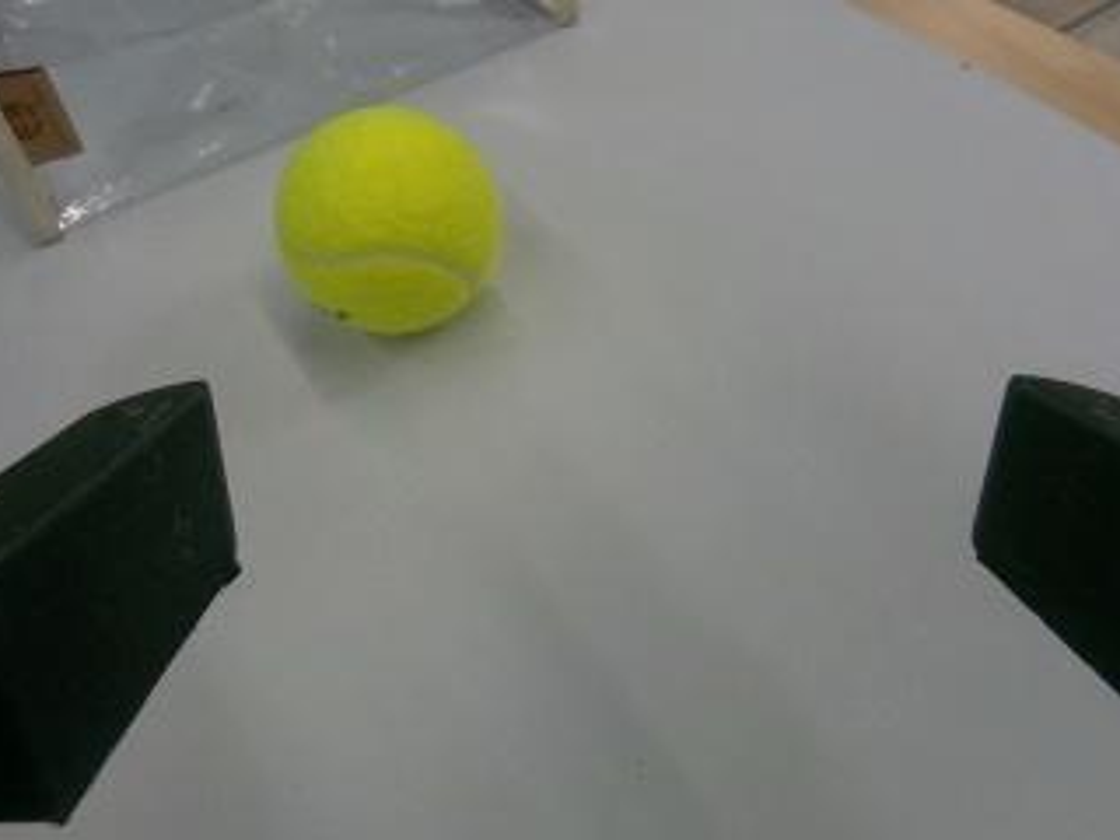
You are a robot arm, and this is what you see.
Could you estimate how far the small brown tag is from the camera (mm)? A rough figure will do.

About 242 millimeters.

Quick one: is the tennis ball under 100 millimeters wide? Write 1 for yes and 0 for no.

1

